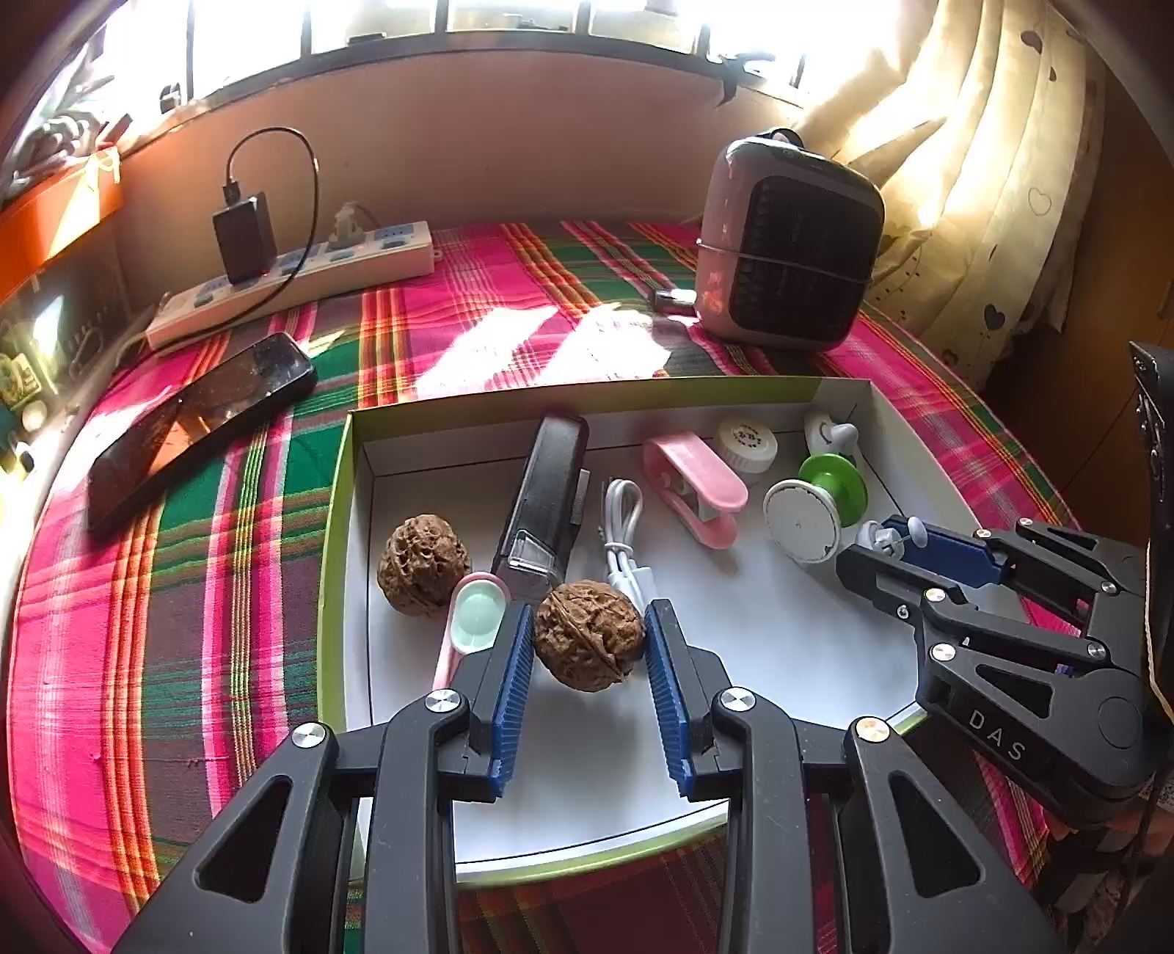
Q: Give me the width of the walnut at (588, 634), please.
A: about 2.8 cm
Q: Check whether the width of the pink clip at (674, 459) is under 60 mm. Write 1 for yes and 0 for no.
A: 1
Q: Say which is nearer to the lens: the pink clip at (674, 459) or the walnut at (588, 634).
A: the walnut
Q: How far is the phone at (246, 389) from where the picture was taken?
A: about 18.1 cm
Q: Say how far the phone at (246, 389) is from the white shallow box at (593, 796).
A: about 23.8 cm
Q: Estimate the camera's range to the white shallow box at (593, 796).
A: about 10.5 cm
